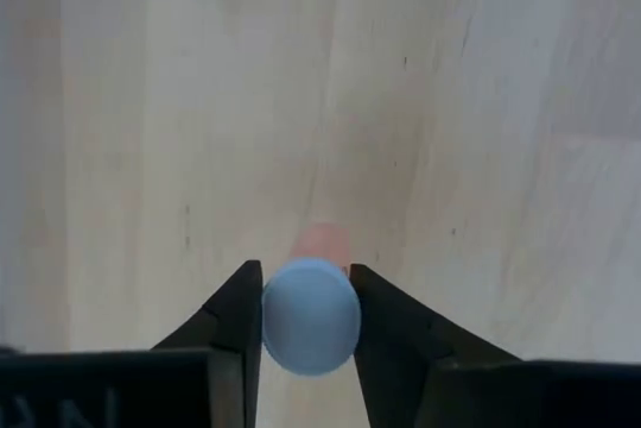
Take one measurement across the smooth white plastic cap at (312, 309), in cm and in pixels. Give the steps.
Real span ~ 2.7 cm
Opposite edges: (312, 258), (312, 375)
Span in the image = 375 - 258 = 117 px
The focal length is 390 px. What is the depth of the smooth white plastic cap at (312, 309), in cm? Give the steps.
Depth = focal length * real span / span in the image = 390 * 2.7 / 117 = 9.0 cm
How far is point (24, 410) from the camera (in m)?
0.036
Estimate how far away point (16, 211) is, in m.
0.230
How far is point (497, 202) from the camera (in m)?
0.179
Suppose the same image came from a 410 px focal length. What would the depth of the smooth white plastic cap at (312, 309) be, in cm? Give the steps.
Depth = focal length * real span / span in the image = 410 * 2.7 / 117 = 9.5 cm
